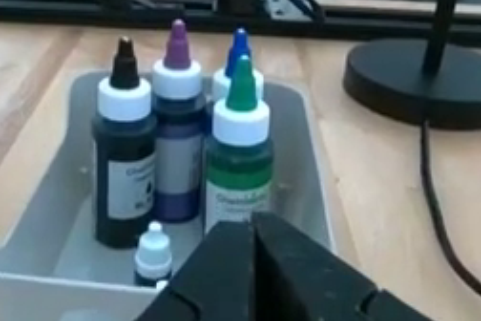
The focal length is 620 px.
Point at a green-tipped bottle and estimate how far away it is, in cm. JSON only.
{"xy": [239, 142], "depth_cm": 29.5}
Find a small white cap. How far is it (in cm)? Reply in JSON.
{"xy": [155, 260], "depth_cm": 29.2}
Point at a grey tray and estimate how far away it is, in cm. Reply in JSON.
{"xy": [62, 299], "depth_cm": 21.3}
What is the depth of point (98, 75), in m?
0.38
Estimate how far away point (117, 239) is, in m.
0.35
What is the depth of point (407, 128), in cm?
51.1
